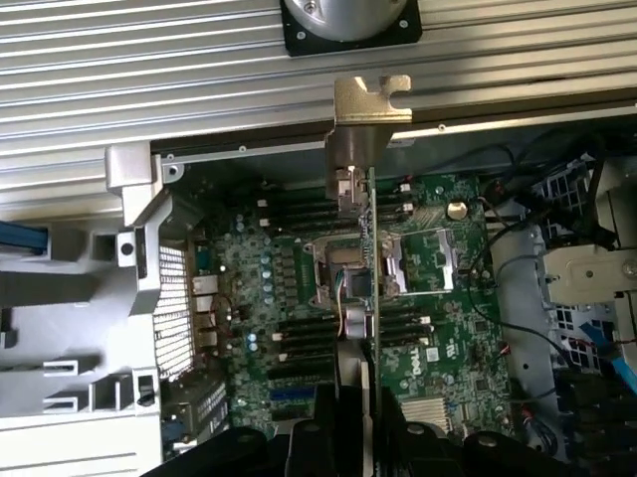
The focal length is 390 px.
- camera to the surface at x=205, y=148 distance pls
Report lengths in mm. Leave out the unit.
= 269
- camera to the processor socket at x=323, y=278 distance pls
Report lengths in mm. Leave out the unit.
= 405
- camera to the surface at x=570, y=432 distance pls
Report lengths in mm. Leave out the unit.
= 336
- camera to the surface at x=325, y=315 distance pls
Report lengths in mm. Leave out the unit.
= 404
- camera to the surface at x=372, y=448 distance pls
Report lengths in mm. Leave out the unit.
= 118
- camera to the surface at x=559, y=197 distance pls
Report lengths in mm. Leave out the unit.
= 381
